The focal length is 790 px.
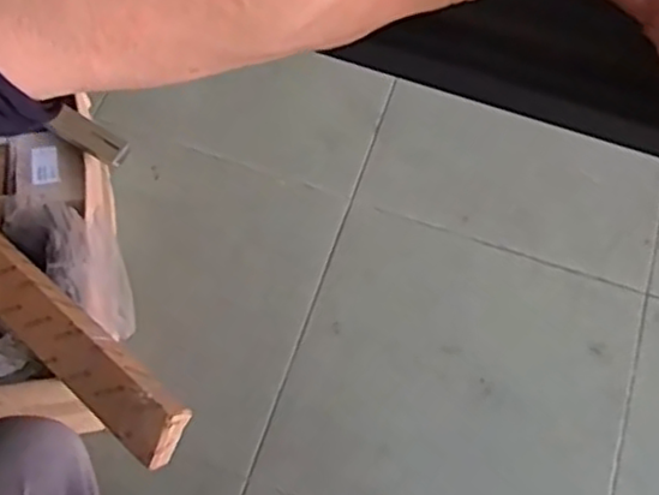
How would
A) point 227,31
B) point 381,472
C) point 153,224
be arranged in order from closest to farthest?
point 227,31
point 381,472
point 153,224

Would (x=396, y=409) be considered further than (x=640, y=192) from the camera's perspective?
No

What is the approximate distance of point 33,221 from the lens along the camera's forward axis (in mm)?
866

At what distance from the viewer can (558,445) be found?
98.1 cm

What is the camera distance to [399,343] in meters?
1.042

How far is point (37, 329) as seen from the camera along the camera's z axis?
2.591 feet

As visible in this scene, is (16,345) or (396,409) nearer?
(16,345)

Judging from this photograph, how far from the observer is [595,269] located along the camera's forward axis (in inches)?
43.63

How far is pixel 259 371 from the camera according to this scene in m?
1.008

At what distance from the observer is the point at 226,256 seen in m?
1.080

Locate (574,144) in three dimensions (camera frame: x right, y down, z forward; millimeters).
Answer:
(336, -142, 1127)

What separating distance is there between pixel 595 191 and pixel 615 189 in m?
0.025

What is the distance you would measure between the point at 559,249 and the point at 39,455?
0.753m

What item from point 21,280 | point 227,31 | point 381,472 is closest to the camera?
point 227,31

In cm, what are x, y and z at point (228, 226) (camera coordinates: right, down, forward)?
(-14.3, -3.0, 110.3)

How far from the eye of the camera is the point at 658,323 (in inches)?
42.93

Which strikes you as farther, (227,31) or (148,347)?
(148,347)

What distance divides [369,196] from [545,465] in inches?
16.55

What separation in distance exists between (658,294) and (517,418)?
268 mm

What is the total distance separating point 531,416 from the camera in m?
0.998

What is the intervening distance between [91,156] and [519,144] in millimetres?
588

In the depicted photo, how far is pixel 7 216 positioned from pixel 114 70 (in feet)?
2.524

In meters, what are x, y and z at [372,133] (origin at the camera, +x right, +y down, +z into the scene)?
(0.063, -0.167, 1.168)
